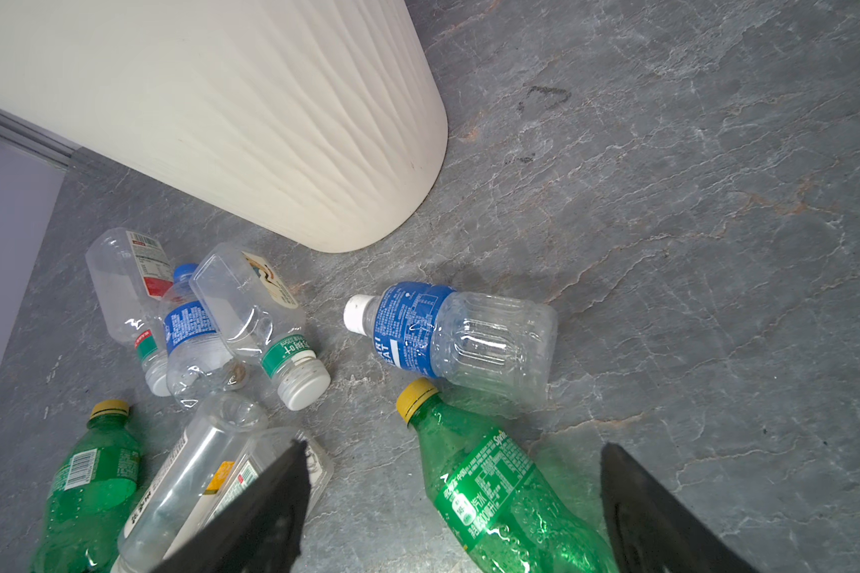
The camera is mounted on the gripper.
[request] Could you work out how far sideways the hand must move to line up with the Pocari bottle at <480, 339>? Report lengths in cm.
[reply] right 1.9
[request] Could you work out how far sideways the hand must move to line up with the green bottle at <520, 534>? Report lengths in cm.
[reply] right 3.7
[request] Looking through the wrist camera, do I go up or down to face the green bottle at <520, 534> head-on?
[reply] down
[request] How far to go forward till I'm level with the green bottle at <520, 534>? Report lengths in cm. Digits only.
[reply] 4.1
[request] How far forward, along the gripper's axis, is the Pocari bottle at <480, 339> from the tips of the jaws? Report lengths in cm. Digits only.
[reply] 11.1
